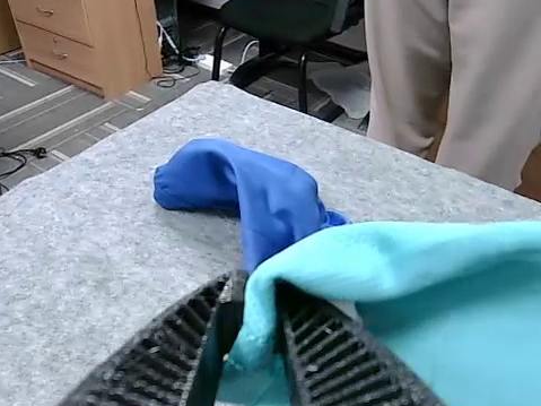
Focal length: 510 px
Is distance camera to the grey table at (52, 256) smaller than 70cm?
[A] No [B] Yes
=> [B] Yes
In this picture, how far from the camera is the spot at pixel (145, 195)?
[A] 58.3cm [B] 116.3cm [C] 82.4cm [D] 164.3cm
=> [A] 58.3cm
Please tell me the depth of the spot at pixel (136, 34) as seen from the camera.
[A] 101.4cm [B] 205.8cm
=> [B] 205.8cm
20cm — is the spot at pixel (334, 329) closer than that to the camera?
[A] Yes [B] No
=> [A] Yes
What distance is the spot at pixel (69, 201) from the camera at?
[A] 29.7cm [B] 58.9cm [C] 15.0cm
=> [B] 58.9cm
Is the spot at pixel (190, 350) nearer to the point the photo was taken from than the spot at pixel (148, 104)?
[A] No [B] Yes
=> [B] Yes
